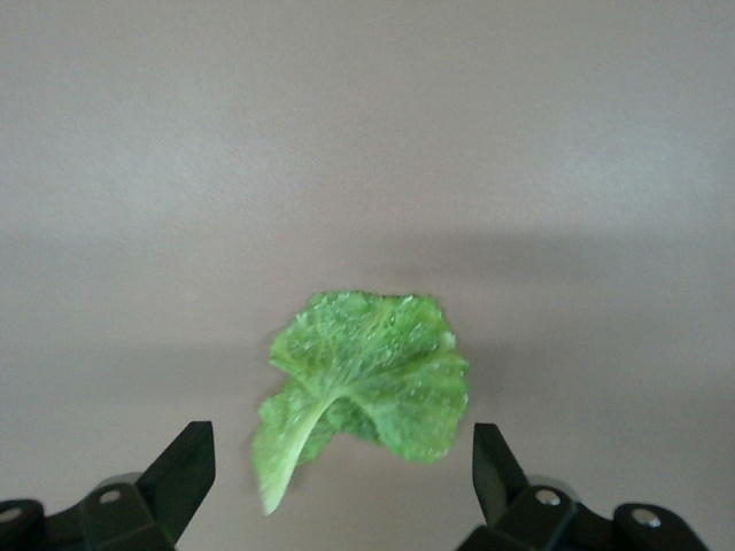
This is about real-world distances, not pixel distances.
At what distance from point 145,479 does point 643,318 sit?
0.316 m

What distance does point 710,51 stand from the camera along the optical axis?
28.3 centimetres

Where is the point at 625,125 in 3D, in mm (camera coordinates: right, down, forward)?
(166, -101, 288)

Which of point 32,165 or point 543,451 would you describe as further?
point 543,451

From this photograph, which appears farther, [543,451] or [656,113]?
[543,451]

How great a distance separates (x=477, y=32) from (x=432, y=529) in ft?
1.131

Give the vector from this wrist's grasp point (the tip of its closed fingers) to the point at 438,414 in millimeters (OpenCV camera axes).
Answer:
(54, 26, 126)

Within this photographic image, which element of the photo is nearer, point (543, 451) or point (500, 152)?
point (500, 152)

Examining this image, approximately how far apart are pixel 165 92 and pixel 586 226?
285mm

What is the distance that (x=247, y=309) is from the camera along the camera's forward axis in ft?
0.977

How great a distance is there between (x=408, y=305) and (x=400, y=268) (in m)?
0.026

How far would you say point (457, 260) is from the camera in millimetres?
298

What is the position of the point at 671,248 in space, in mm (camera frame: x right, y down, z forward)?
(205, -22, 301)

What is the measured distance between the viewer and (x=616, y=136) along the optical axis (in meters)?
0.289

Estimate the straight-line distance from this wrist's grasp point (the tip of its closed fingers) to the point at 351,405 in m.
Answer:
0.142

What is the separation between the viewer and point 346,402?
0.995 ft

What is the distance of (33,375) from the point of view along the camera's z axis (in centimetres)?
29.9

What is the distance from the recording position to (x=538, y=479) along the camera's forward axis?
324 millimetres

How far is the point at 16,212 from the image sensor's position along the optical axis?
28.2cm

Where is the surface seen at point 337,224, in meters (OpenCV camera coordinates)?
(-0.022, -0.037, 0.291)

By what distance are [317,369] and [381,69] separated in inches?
7.73

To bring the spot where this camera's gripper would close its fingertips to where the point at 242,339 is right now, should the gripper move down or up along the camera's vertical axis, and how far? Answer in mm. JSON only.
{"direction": "up", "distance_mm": 22}

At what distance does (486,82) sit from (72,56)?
0.256 meters

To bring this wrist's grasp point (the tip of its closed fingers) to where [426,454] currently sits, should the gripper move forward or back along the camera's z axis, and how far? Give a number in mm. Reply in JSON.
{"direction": "forward", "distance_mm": 122}

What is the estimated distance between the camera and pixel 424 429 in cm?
28.9
